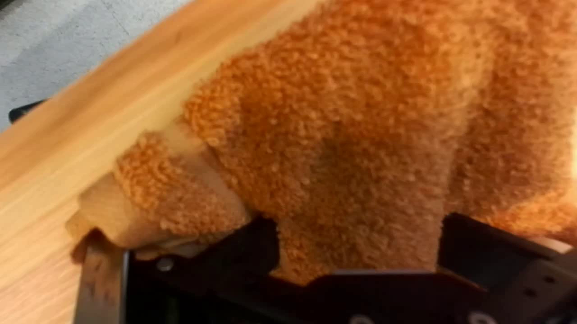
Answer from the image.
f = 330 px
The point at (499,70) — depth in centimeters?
About 9.9 cm
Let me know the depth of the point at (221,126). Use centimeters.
About 10.8 cm
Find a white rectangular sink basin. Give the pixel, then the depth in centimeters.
White rectangular sink basin not found
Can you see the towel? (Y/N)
Y
